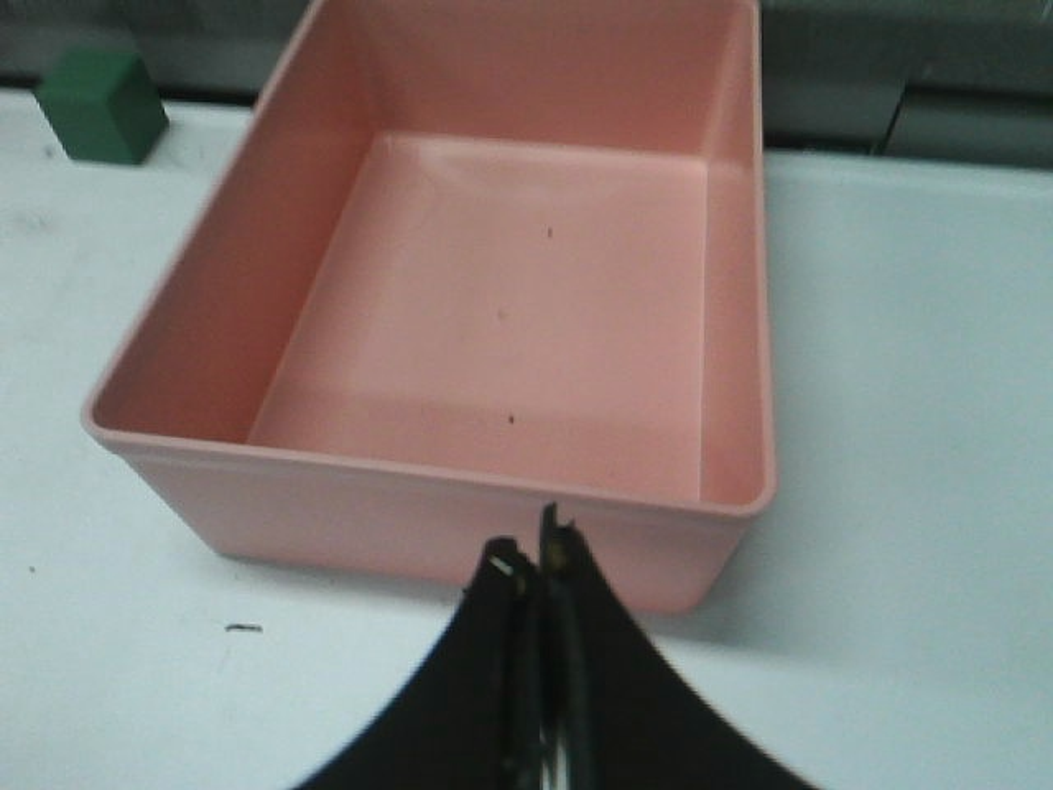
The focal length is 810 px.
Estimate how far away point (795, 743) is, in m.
0.307
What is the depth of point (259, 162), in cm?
38.6
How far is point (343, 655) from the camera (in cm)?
33.1
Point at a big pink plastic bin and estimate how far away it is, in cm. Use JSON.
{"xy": [458, 300], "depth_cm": 44.7}
